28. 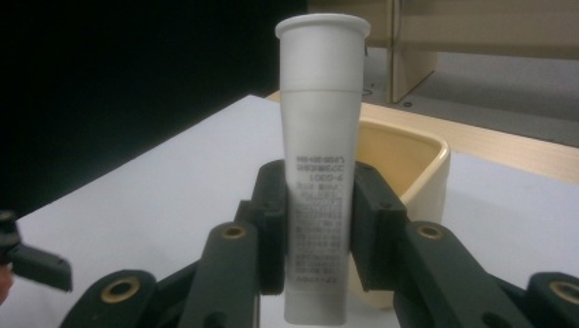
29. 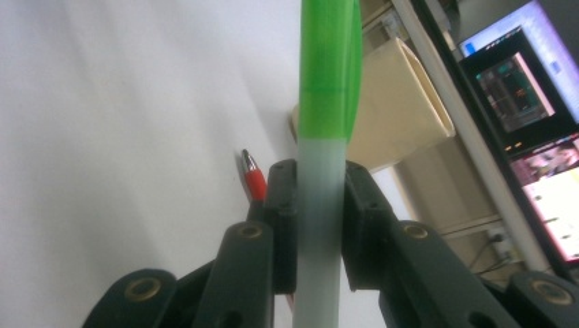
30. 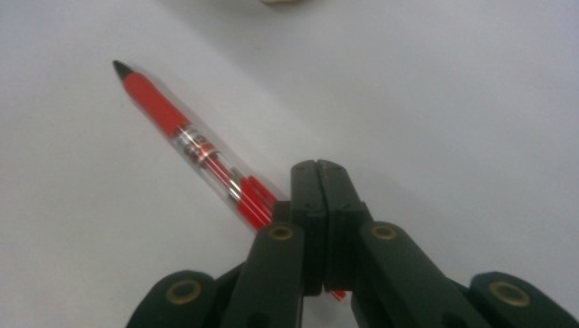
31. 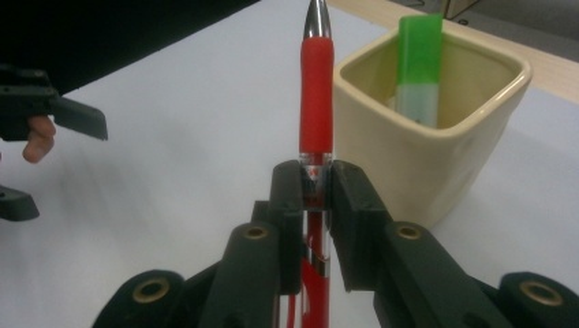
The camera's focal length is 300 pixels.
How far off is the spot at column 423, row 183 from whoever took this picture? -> Relative to the camera, the spot at column 423, row 183 sits at a depth of 16.0 cm.
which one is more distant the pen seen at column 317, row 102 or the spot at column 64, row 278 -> Comparing the pen seen at column 317, row 102 with the spot at column 64, row 278, the object at greater depth is the spot at column 64, row 278.
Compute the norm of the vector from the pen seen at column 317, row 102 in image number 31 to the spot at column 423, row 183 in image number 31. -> As the crow flies, the pen seen at column 317, row 102 in image number 31 to the spot at column 423, row 183 in image number 31 is 10.2 cm.
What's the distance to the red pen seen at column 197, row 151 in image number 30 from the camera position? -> The picture puts the red pen seen at column 197, row 151 in image number 30 at a depth of 12.4 cm.
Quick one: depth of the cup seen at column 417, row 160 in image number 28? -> The cup seen at column 417, row 160 in image number 28 lies at roughly 21.2 cm from the camera.
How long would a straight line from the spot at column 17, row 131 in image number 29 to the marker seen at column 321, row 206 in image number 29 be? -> The segment joining the spot at column 17, row 131 in image number 29 and the marker seen at column 321, row 206 in image number 29 has a length of 12.1 cm.
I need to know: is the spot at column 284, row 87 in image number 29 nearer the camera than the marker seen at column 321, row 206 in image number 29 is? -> no
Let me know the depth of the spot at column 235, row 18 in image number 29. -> The depth of the spot at column 235, row 18 in image number 29 is 27.8 cm.
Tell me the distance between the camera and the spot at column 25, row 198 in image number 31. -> From the lens, the spot at column 25, row 198 in image number 31 is about 16.6 cm away.
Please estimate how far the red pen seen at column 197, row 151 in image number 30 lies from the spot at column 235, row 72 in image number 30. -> The straight-line distance between the red pen seen at column 197, row 151 in image number 30 and the spot at column 235, row 72 in image number 30 is 4.7 cm.
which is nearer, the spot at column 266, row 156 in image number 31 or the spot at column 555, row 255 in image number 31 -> Out of the spot at column 266, row 156 in image number 31 and the spot at column 555, row 255 in image number 31, closest to the camera is the spot at column 555, row 255 in image number 31.
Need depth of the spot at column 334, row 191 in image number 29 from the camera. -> The z-distance from the camera to the spot at column 334, row 191 in image number 29 is 8.3 cm.
